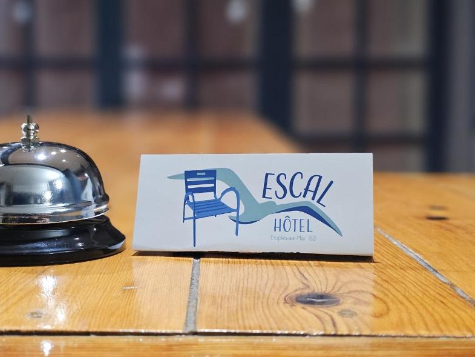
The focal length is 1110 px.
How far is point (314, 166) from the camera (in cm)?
49.3
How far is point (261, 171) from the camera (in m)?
0.496
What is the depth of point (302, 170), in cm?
49.4
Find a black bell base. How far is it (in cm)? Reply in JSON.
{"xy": [25, 243], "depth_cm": 47.7}
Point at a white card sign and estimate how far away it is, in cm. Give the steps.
Location: (256, 203)
Opposite edges: (138, 203), (373, 203)
Apparent size = 373 − 138 = 235 px
True size ≈ 10.4 cm
Depth = focal length × true size / apparent size = 1110 × 10.4 / 235 = 49.1 cm
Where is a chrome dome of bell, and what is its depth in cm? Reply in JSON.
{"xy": [29, 183], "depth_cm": 48.2}
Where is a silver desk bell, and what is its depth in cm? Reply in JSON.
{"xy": [27, 207], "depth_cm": 47.9}
